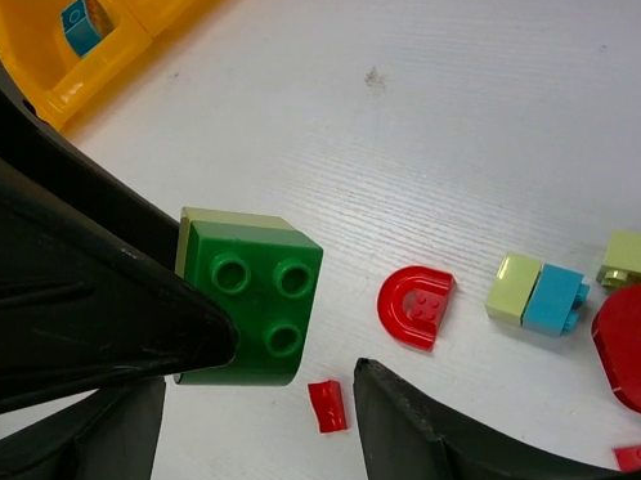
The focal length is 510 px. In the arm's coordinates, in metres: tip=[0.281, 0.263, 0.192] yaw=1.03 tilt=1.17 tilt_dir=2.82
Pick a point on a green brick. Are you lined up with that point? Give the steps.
Green brick: at (516, 276)
Spot straight below the gripper: (257, 370)
Error right in the picture ≈ 0.072 m
Error up in the picture ≈ 0.062 m
Picture right, in the arm's axes = (cos(yaw), sin(yaw)) = (cos(1.03), sin(1.03)) = (0.515, 0.857)
Picture up, in the arm's axes = (-sin(yaw), cos(yaw)) = (-0.857, 0.515)
Move = error right × picture right + error up × picture up = 0.072 × (0.515, 0.857) + 0.062 × (-0.857, 0.515) = (-0.016, 0.094) m
Target = tip + move = (0.281, 0.263) + (-0.016, 0.094) = (0.265, 0.357) m
Length of the move = √((-0.016)² + 0.094²) = 0.095 m
Lined up (within 0.02 m)? 0.095 ≥ 0.02, so no
